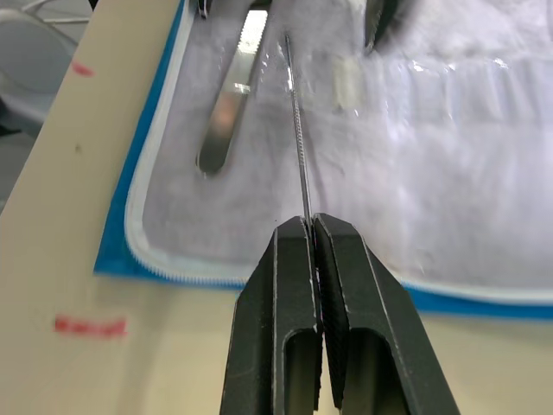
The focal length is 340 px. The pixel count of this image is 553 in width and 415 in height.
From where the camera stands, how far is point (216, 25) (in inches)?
5.95

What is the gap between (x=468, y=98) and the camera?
0.14 meters

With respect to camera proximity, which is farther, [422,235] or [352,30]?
[352,30]

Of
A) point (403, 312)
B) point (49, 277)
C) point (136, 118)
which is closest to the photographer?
point (403, 312)

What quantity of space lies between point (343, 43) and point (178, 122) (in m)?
0.08

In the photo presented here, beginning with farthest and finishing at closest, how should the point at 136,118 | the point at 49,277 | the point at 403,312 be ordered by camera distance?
1. the point at 136,118
2. the point at 49,277
3. the point at 403,312

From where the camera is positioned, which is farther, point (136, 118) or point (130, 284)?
point (136, 118)

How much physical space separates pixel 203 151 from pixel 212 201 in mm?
20

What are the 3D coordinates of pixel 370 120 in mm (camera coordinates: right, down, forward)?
(39, -35, 141)

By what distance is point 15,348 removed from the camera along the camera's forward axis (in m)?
0.10

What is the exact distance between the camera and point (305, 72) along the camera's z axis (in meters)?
0.15

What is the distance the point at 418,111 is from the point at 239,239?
0.308 ft

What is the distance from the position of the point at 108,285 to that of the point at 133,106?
71 mm

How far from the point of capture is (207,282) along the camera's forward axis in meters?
0.11

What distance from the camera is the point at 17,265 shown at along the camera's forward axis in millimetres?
111

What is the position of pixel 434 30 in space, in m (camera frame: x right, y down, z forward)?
(0.073, -0.080, 0.155)

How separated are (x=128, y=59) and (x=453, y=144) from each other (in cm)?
14.1

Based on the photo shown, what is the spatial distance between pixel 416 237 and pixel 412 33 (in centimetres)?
9.6

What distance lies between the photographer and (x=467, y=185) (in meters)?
0.13

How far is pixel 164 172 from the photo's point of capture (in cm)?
12.3

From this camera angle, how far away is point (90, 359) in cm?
10.5

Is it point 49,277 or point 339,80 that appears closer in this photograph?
point 49,277

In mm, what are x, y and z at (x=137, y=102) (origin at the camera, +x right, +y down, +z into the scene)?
(-56, -41, 138)
